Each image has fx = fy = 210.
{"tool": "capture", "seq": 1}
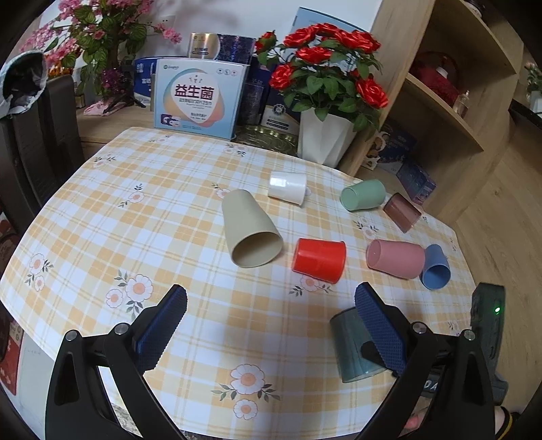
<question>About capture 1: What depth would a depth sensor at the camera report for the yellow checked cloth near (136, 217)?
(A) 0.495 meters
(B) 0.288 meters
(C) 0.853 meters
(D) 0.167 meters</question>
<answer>(B) 0.288 meters</answer>
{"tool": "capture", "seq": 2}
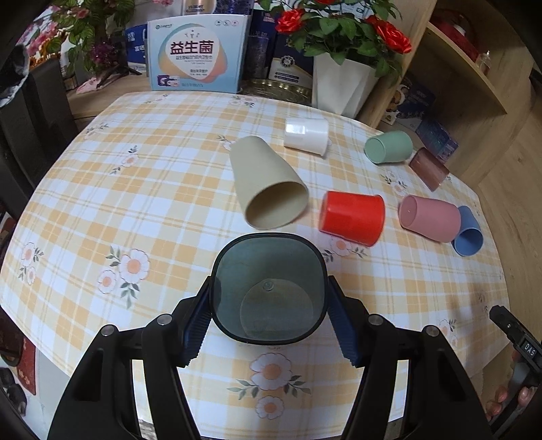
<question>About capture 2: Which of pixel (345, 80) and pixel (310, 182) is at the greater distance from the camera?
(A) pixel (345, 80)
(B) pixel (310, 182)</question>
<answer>(A) pixel (345, 80)</answer>
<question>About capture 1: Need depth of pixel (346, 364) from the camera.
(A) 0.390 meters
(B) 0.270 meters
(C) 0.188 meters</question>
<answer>(C) 0.188 meters</answer>
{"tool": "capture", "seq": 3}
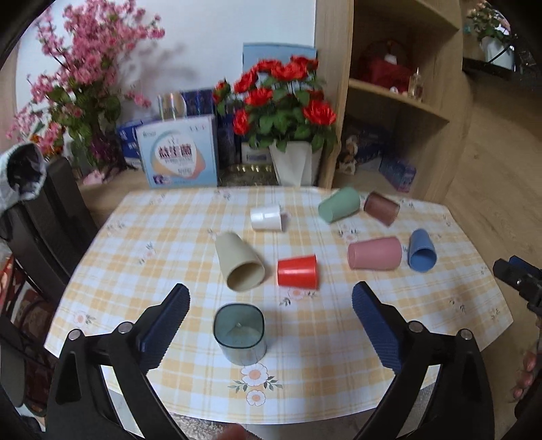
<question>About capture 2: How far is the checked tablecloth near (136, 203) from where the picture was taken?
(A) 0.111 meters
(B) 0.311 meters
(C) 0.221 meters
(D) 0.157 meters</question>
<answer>(C) 0.221 meters</answer>
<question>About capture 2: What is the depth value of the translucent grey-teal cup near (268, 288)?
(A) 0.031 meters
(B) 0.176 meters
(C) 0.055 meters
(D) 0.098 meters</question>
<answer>(D) 0.098 meters</answer>
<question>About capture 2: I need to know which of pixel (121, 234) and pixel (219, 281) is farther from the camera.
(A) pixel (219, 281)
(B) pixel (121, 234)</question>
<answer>(B) pixel (121, 234)</answer>
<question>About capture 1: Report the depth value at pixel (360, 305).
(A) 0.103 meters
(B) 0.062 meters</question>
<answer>(A) 0.103 meters</answer>
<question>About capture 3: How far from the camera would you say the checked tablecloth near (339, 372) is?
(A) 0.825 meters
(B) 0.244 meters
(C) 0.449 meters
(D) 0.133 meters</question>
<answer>(B) 0.244 meters</answer>
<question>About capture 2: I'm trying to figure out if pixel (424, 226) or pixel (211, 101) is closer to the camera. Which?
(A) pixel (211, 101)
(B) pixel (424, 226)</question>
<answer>(B) pixel (424, 226)</answer>
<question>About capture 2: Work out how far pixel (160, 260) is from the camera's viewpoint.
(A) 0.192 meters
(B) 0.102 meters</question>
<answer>(A) 0.192 meters</answer>
